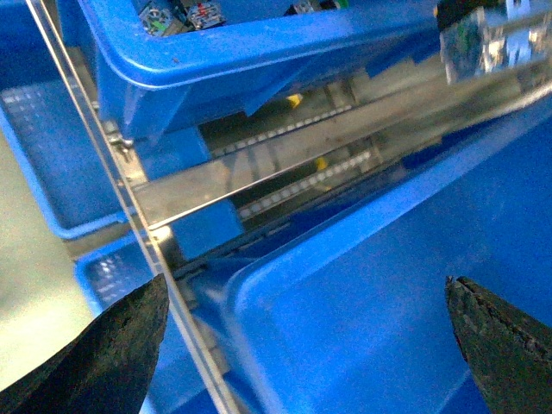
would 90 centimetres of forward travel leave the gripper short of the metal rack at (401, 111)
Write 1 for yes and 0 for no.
0
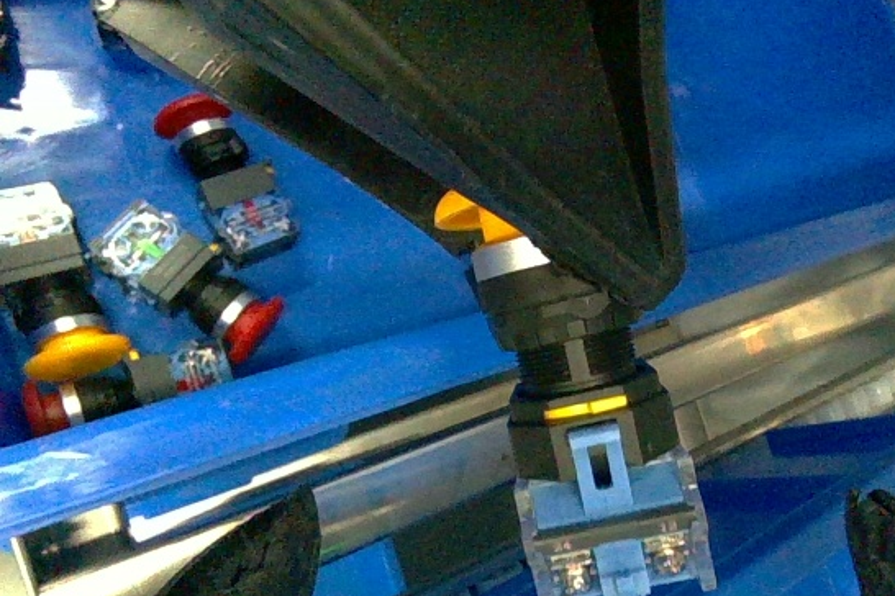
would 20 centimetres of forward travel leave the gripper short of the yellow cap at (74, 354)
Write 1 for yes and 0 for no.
0
